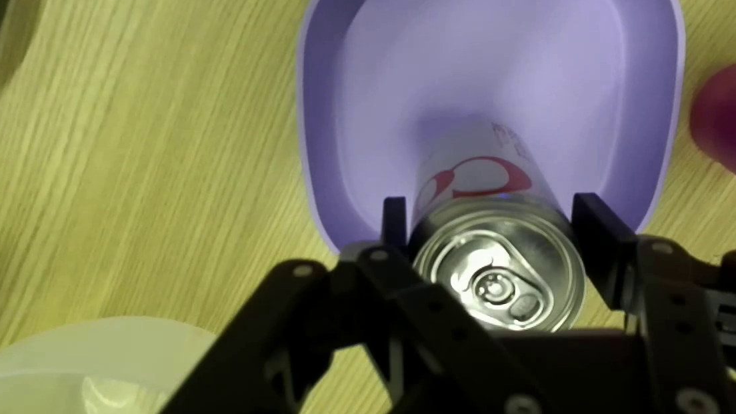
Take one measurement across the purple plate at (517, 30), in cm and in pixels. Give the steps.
Actual size: about 17.6 cm
Opposite edges: (297, 97), (681, 71)
Size in pixels = sqrt((681 - 297)^2 + (97 - 71)^2) = 385 px
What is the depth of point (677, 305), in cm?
9.6
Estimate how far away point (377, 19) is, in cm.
24.5
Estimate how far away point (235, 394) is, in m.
0.082
